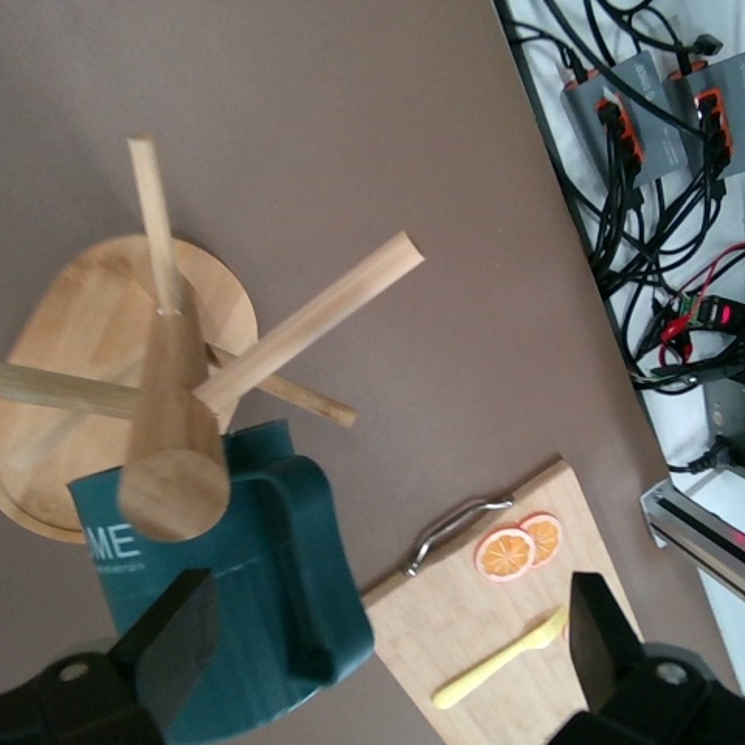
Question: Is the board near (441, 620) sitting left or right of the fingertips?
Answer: That's right.

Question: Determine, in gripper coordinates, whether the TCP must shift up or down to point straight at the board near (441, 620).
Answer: Go down.

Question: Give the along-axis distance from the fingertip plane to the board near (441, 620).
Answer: Estimated 370 millimetres.

